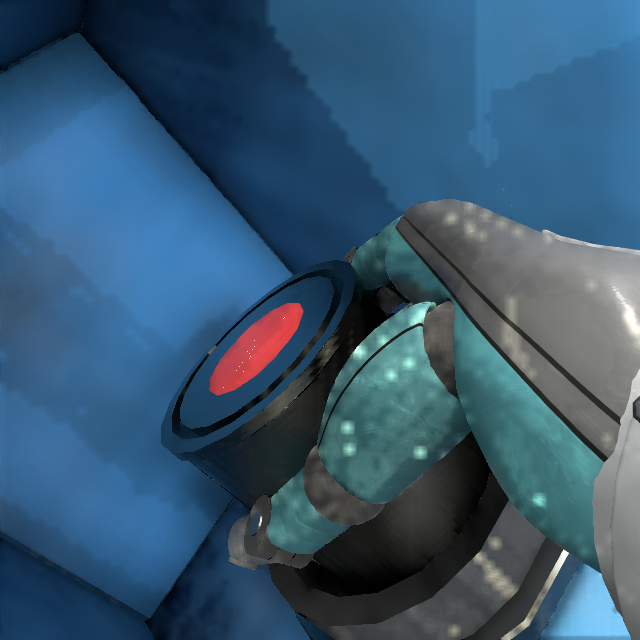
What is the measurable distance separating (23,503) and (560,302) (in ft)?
0.921

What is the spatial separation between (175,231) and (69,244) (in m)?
0.064

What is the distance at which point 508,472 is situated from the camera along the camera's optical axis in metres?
0.070

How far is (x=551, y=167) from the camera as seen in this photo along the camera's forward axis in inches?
7.13

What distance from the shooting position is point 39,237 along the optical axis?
0.256 metres

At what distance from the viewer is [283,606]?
21.8 cm

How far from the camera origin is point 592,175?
0.175 metres

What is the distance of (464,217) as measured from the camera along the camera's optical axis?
108 millimetres

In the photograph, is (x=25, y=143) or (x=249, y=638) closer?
(x=249, y=638)

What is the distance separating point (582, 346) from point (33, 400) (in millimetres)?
272

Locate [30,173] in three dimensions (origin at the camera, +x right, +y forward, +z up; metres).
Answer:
(-0.164, 0.256, 0.083)

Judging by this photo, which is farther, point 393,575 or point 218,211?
point 218,211

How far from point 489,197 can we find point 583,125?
4.9 cm

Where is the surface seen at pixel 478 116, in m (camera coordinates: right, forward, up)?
(0.064, 0.182, 0.082)

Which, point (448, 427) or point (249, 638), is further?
point (249, 638)

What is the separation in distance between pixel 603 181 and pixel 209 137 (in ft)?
0.727

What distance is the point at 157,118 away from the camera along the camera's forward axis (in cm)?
30.3

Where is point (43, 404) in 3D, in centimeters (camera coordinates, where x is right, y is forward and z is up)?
(-15.4, 25.1, -4.7)

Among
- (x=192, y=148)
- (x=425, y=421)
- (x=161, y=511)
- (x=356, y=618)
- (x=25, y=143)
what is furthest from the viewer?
(x=192, y=148)

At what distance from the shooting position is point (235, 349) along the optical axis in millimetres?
173

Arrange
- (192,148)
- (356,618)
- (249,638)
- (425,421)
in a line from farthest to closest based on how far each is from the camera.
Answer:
(192,148) > (249,638) > (356,618) > (425,421)

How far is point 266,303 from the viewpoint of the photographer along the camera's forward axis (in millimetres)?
190
